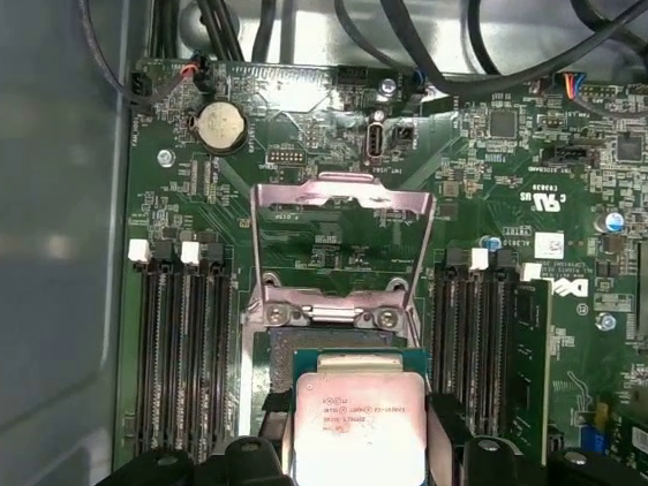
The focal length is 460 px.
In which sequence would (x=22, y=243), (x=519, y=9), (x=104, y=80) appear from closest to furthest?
1. (x=22, y=243)
2. (x=104, y=80)
3. (x=519, y=9)

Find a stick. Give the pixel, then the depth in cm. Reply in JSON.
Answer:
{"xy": [528, 369], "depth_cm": 17.8}

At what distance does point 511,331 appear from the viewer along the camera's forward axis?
0.630ft

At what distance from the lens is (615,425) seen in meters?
0.180

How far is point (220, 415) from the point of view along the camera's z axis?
197mm

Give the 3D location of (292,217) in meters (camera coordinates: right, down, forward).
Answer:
(-0.014, -0.011, 0.199)

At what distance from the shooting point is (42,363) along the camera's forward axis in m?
0.149

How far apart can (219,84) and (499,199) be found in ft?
0.439

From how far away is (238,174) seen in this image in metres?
0.199

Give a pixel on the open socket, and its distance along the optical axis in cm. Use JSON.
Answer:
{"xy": [301, 340], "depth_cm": 19.4}

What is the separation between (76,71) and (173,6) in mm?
78

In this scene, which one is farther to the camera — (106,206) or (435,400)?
(106,206)

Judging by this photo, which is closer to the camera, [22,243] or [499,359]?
[22,243]

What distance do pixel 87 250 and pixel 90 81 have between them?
0.064 meters

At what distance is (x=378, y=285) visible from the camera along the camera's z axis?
19.9 centimetres

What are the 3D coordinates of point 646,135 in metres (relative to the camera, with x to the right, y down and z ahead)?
(0.146, -0.049, 0.200)

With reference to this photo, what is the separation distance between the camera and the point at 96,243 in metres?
0.181

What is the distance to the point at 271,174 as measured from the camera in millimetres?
200

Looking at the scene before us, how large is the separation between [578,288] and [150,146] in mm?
199

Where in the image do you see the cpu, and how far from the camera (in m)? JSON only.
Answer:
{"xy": [352, 426], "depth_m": 0.146}
